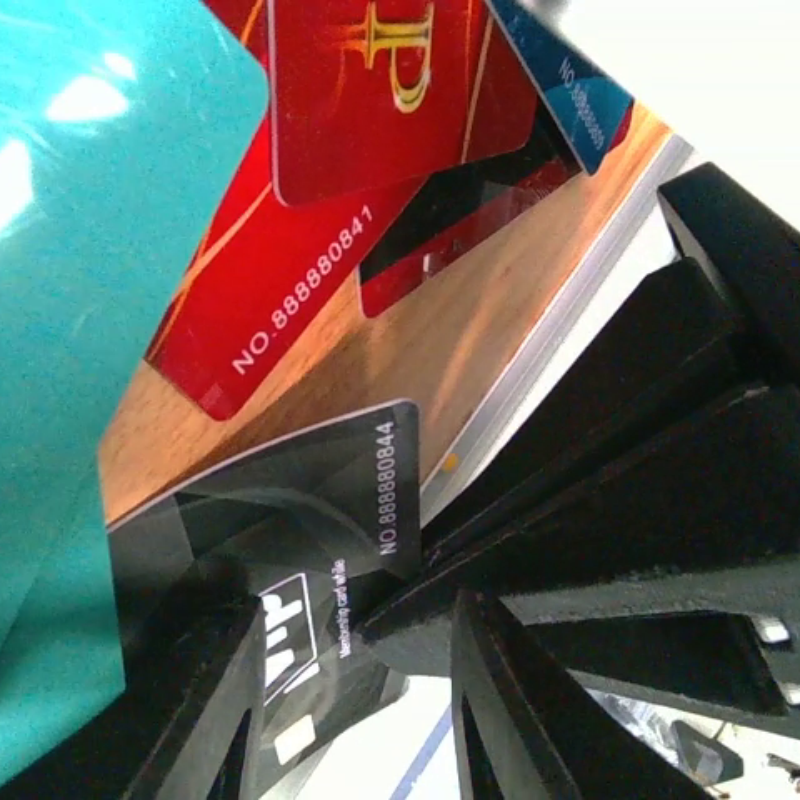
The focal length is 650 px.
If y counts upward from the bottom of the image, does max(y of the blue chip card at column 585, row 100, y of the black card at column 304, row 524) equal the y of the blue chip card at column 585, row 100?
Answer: Yes.
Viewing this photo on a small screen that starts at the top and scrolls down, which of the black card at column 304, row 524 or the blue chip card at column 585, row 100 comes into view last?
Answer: The black card.
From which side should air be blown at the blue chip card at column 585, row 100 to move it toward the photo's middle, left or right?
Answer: Right.
